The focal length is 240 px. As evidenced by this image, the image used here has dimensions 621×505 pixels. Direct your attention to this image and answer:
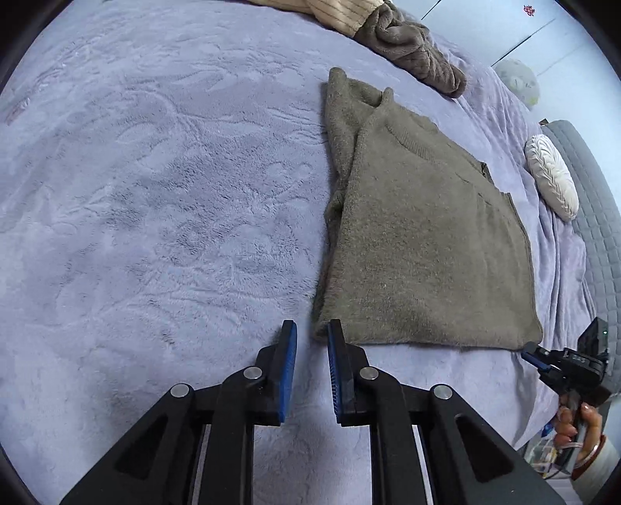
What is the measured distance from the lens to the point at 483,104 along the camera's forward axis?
0.53 meters

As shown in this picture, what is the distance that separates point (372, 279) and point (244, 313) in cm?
7.9

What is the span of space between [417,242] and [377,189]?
49mm

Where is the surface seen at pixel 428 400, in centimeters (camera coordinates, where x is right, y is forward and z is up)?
(4.0, 6.6, -4.7)

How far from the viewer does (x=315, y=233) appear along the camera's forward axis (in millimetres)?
152

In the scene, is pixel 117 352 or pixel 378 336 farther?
pixel 378 336

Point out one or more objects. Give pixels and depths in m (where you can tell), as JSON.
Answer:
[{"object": "taupe knitted sweater", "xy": [427, 241], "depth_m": 0.172}, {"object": "brown ribbed knit", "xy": [411, 51]}]

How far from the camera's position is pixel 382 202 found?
0.534 feet

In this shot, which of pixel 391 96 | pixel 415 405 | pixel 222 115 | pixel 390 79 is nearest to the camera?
pixel 415 405

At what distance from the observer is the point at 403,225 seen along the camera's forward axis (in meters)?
0.17

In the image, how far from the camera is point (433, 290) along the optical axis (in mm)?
165

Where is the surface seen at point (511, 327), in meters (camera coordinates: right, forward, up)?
(0.269, 0.230, -0.085)

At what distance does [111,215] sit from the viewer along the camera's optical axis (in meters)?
0.10

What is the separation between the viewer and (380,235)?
15.5 cm

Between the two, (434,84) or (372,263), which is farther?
(434,84)

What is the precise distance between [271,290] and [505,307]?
0.30m

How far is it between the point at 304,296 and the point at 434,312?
0.10 metres

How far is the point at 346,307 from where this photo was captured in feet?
0.44
